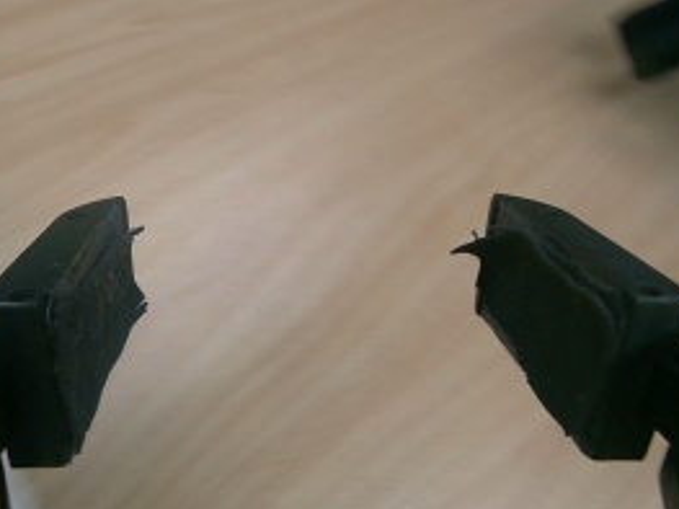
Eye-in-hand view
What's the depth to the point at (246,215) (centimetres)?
26.0 cm
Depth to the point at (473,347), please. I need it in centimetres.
25.7 cm
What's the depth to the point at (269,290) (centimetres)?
24.4 cm
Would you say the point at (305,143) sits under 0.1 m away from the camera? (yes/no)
no
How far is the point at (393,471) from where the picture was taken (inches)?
8.6 in
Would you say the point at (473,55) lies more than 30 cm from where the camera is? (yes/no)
yes
